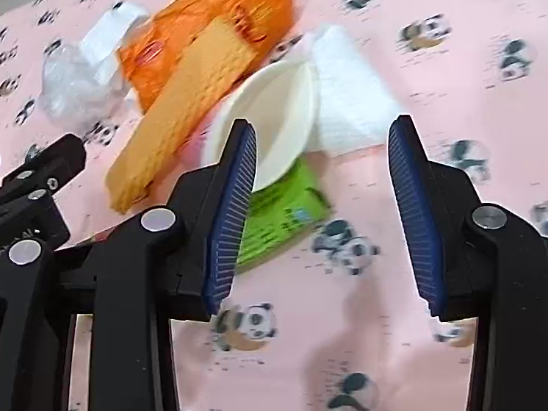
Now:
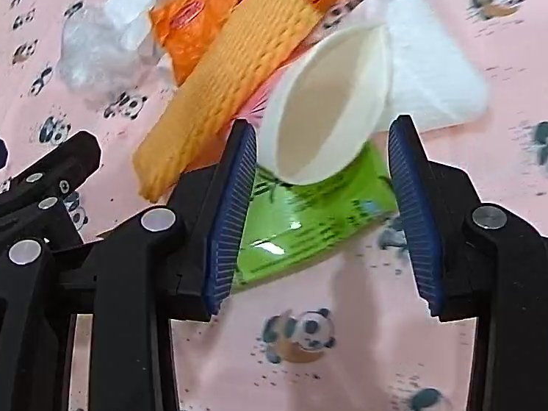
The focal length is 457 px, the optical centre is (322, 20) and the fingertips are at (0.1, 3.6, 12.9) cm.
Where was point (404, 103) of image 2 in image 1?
[329, 126]
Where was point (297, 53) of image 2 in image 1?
[236, 85]
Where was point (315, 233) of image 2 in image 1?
[256, 237]
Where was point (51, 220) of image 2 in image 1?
[40, 211]
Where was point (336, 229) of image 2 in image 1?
[274, 234]
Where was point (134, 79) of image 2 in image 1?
[106, 110]
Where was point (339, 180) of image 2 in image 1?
[275, 192]
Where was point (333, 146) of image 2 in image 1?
[271, 163]
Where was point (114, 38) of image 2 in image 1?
[89, 74]
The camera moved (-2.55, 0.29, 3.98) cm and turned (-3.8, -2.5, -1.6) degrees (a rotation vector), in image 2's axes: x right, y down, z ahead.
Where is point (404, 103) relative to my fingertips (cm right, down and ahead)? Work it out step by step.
In image 1: (329, 126)
Lens distortion: small
Corrected for the turn = (329, 126) rotated by (3.8, 2.5, 1.6) degrees = (346, 95)
Parallax in x = 346 - 404 = -58 px
Pixels from centre = 346 - 322 = 24 px
Depth = (focal length * move right - pixels from centre * move ahead) / parallax = (457 * (-2.55) - 24 * 3.98) / (-58) = (-1165.35 - 95.52) / (-58) = -1260.87 / (-58) = 21.7 cm
Right of the camera = (x - centre x) * depth / focal length = (404 - 322) * 21.7 / 457 = 3.9 cm
Down from the camera = (y - centre y) * depth / focal length = (103 - 20) * 21.7 / 457 = 3.9 cm
From the fingertips = (right, down, depth) - fingertips = (3.9, 3.9, 21.7) - (0.1, 3.6, 12.9) = (3.8, 0.3, 8.8) cm
Between the fingers? no
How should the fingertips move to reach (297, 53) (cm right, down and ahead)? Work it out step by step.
In image 1: (236, 85)
Lens distortion: small
Corrected for the turn = (236, 85) rotated by (3.8, 2.5, 1.6) degrees = (256, 52)
Parallax in x = 256 - 297 = -41 px
Pixels from centre = 256 - 322 = -66 px
Depth = (focal length * move right - pixels from centre * move ahead) / parallax = (457 * (-2.55) - (-66) * 3.98) / (-41) = (-1165.35 - (-262.68)) / (-41) = -902.67 / (-41) = 22.0 cm
Right of the camera = (x - centre x) * depth / focal length = (297 - 322) * 22.0 / 457 = -1.2 cm
Down from the camera = (y - centre y) * depth / focal length = (53 - 20) * 22.0 / 457 = 1.6 cm
From the fingertips = (right, down, depth) - fingertips = (-1.2, 1.6, 22.0) - (0.1, 3.6, 12.9) = (-1.3, -2.0, 9.1) cm
Between the fingers? no
